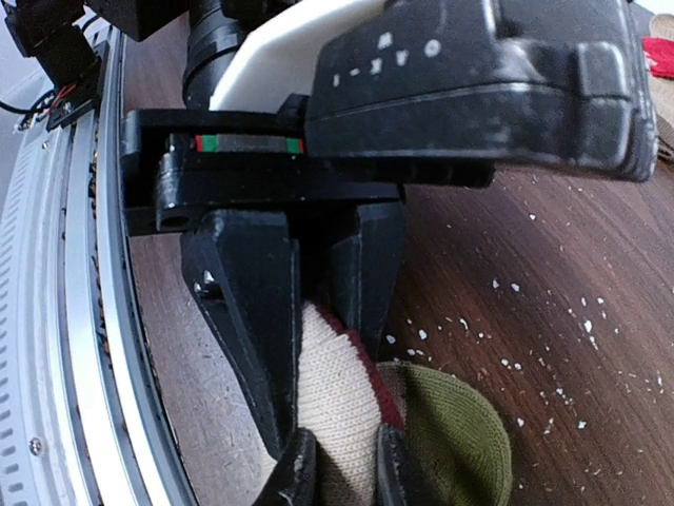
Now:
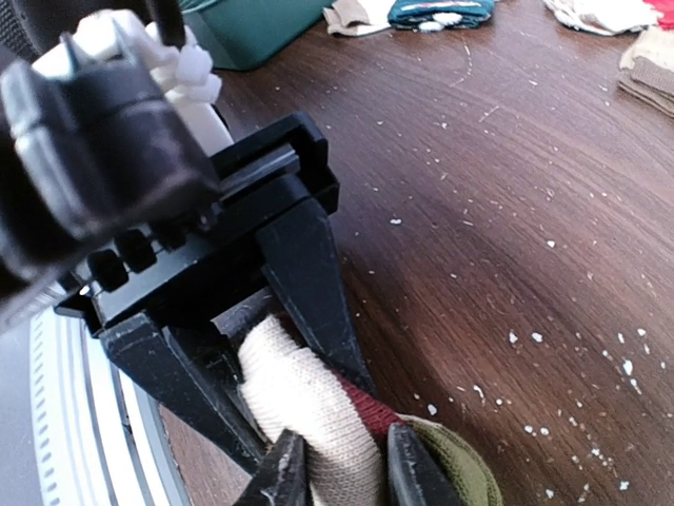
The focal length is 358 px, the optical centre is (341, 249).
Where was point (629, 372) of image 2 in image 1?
[588, 330]
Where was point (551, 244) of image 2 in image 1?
[532, 217]
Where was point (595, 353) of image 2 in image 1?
[562, 309]
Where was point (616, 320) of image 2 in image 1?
[581, 287]
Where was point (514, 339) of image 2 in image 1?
[496, 286]
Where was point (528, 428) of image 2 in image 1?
[504, 361]
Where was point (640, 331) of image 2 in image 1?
[599, 300]
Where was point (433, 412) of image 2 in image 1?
[423, 337]
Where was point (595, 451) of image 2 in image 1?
[559, 390]
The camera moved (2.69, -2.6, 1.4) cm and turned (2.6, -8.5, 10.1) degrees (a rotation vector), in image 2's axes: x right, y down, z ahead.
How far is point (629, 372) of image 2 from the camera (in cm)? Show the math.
Match in image 1: (588, 330)
Lens distortion: too large to triangulate
Depth by eye ≈ 9.9 cm
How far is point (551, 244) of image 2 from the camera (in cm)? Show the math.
Match in image 1: (532, 217)
Lens distortion: too large to triangulate
Depth by eye ≈ 13.5 cm
